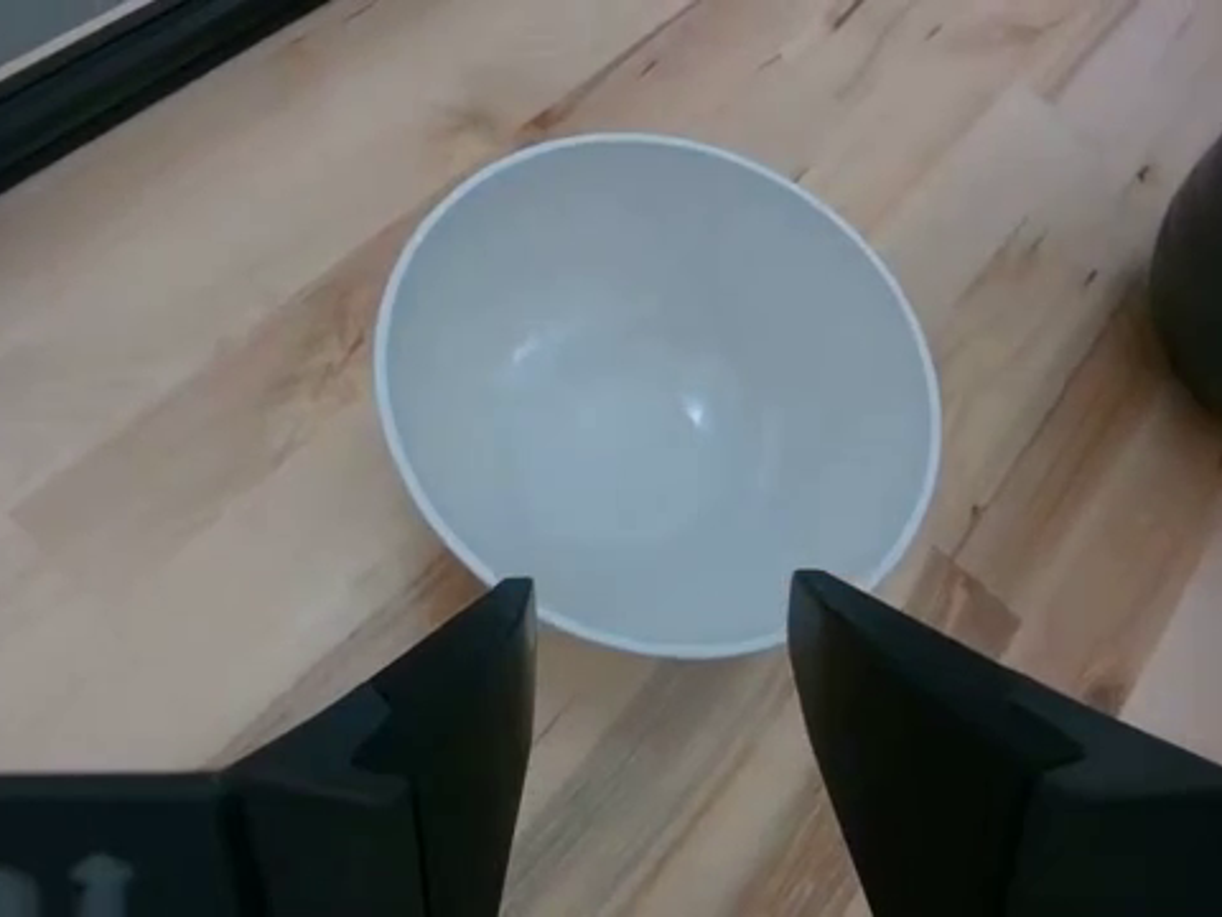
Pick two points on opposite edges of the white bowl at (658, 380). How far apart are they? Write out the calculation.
Physical span ≈ 14.9 cm
Opposite edges: (378, 396), (935, 396)
Apparent span = 935 - 378 = 557 px
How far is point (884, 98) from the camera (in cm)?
37.0
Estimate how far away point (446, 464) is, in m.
0.23
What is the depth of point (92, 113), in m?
0.29
